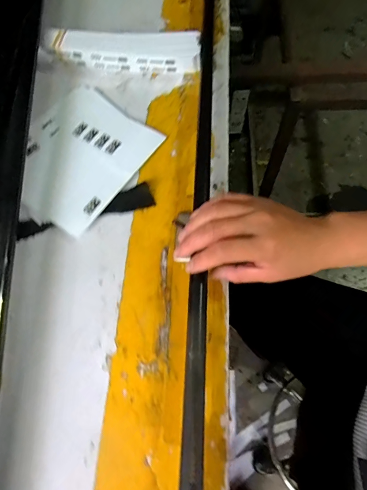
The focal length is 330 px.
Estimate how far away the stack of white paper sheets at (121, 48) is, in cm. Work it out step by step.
Opposite edges: (42, 47), (200, 48)
Real span ≈ 21.6 cm
Span in pixels = √((200 - 42)² + (48 - 47)²) = 158 px
Distance from the camera = focal length · real span / span in pixels = 330 · 21.6 / 158 = 45.1 cm
